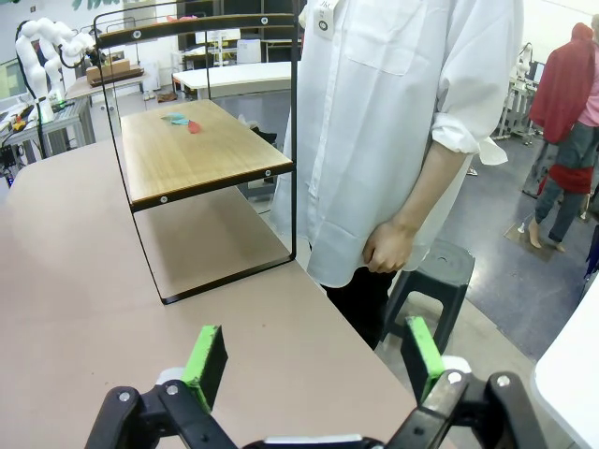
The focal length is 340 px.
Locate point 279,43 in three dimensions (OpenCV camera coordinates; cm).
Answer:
(-37.6, -353.7, 557.4)

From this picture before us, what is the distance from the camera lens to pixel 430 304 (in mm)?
1582

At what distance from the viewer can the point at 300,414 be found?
32.1 centimetres

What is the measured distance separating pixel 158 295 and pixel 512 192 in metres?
3.04

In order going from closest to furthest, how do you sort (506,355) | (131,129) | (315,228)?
(131,129)
(315,228)
(506,355)

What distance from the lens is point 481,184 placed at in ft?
8.79

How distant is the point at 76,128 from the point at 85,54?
0.54 m

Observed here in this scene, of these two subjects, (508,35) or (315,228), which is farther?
(315,228)

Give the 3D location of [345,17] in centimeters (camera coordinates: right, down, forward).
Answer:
(7.8, -36.7, 48.6)

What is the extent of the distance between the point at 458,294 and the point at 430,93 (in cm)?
91.0

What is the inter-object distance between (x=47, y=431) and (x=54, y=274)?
0.958ft

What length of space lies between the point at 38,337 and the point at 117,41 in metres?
0.40

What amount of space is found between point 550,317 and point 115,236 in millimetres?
1974

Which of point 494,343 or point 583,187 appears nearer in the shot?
point 494,343

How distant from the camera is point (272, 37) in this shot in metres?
5.22

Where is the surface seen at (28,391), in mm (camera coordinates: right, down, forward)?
(-345, 201, 294)

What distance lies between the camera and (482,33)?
0.37 metres

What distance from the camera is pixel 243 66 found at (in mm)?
2128

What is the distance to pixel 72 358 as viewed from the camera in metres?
0.35

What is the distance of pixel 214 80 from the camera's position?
1708 millimetres

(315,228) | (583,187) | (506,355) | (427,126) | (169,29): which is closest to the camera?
(169,29)

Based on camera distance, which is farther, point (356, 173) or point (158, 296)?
point (356, 173)

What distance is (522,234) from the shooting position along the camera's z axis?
207.1 cm
